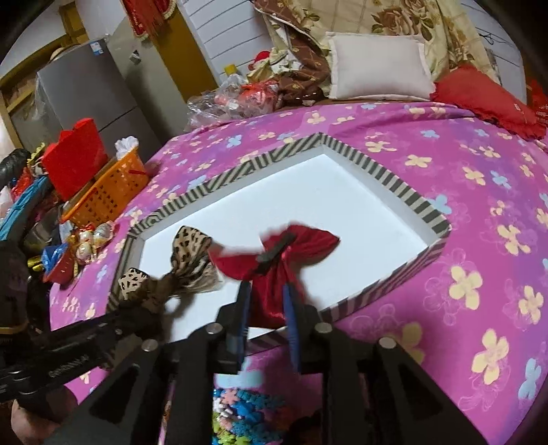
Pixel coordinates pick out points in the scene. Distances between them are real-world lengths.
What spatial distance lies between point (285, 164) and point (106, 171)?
0.50 m

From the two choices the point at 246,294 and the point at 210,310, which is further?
the point at 210,310

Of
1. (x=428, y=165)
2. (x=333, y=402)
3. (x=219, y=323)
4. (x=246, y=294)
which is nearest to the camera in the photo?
(x=333, y=402)

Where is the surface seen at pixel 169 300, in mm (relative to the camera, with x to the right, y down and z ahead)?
(-103, 72, 204)

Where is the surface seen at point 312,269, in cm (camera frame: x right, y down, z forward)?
(4.1, 2.9, 17.2)

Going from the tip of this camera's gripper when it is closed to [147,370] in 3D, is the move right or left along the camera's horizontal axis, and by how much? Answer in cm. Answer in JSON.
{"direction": "left", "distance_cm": 3.8}

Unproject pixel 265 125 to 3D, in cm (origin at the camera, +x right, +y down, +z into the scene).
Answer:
(0.3, -28.8, 50.5)

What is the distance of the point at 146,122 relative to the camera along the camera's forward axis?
113.0 centimetres

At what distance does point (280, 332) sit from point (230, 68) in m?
1.23

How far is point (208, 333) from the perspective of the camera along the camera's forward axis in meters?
0.07

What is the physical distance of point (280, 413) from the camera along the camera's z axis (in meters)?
0.10

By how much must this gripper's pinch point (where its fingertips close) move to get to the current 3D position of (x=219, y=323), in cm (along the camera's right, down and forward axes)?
(-1.9, 0.0, -5.0)

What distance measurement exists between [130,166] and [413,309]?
0.66 metres

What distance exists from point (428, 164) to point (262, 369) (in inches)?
11.75

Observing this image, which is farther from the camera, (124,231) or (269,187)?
(124,231)

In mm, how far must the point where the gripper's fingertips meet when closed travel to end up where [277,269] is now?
22

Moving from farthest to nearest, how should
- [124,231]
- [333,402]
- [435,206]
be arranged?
[124,231], [435,206], [333,402]

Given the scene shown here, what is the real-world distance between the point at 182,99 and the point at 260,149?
1222mm

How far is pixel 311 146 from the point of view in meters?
0.28

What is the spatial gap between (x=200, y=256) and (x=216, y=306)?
0.166ft

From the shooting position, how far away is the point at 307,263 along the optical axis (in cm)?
17.7

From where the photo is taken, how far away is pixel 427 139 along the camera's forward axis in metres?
0.24

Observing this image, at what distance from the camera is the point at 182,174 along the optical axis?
1.534 feet

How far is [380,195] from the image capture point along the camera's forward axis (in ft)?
0.62

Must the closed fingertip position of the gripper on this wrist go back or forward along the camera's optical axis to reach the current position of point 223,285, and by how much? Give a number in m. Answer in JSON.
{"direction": "forward", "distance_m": 0.063}

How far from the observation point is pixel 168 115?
132.7cm
